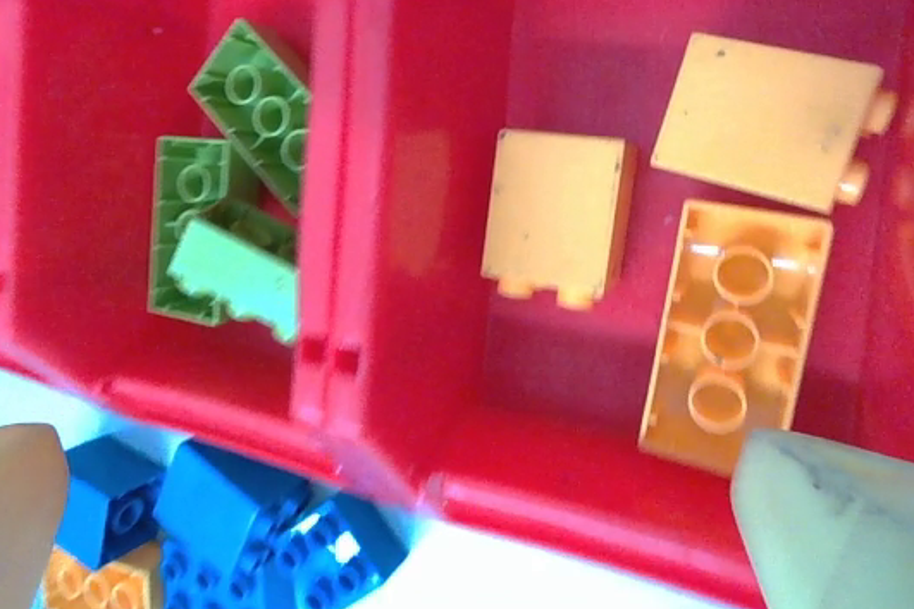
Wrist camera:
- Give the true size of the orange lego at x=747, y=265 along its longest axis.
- 0.064 meters
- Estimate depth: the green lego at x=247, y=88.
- 0.232 meters
